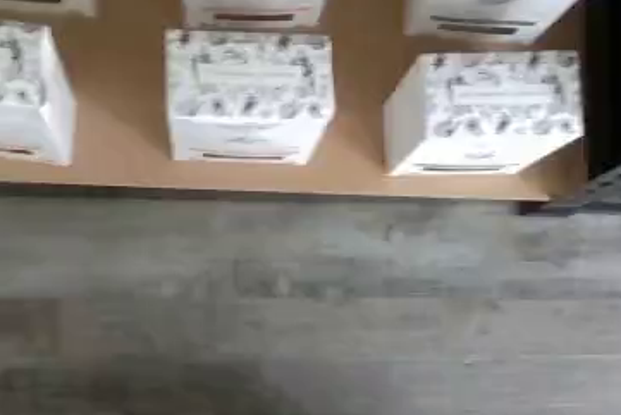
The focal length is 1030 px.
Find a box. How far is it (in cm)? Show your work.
Position in the image: (248, 95)
Edge pixels: (167, 94), (333, 101)
Apparent span = √((333 - 167)² + (101 - 94)²) = 166 px
Actual span ≈ 12.2 cm
Distance = focal length × actual span / apparent span = 1030 × 12.2 / 166 = 75.7 cm
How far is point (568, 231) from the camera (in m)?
1.042
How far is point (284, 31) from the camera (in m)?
0.965
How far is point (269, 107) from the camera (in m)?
0.760
